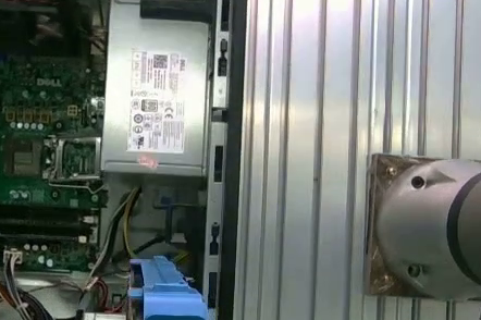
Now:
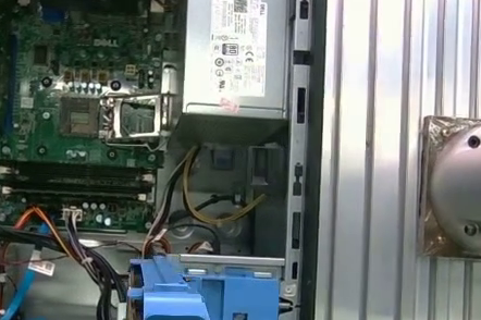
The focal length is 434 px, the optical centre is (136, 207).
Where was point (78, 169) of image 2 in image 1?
[21, 210]
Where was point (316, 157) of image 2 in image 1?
[232, 217]
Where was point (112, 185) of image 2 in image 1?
[55, 226]
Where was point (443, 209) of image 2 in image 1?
[389, 249]
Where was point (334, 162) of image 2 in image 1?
[282, 200]
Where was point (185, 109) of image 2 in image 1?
[103, 166]
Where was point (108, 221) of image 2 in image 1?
[50, 262]
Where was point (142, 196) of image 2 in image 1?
[82, 238]
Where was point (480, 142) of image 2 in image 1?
[424, 182]
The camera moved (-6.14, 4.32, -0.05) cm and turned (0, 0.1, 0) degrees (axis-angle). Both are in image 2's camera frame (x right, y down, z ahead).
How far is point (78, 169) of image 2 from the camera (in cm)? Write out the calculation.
In image 1: (21, 210)
Lens distortion: small
With the camera's turn undone = (21, 210) rotated by (0, -0.1, 0) degrees = (20, 210)
Shift in x = 20 − 78 = -58 px
Pixels from centre = 20 − 136 = -116 px
Depth = (focal length × move right − pixels from centre × move ahead) ÷ shift = (434 × (-6.14) − (-116) × (-0.05)) ÷ (-58) = (-2664.76 − 5.8) ÷ (-58) = -2670.56 ÷ (-58) = 46.0 cm
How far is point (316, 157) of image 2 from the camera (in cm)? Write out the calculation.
In image 1: (232, 217)
Lens distortion: small
With the camera's turn undone = (232, 217) rotated by (0, -0.1, 0) degrees = (231, 217)
Shift in x = 231 − 316 = -85 px
Pixels from centre = 231 − 136 = 95 px
Depth = (focal length × move right − pixels from centre × move ahead) ÷ shift = (434 × (-6.14) − 95 × (-0.05)) ÷ (-85) = (-2664.76 − (-4.75)) ÷ (-85) = -2660.01 ÷ (-85) = 31.3 cm
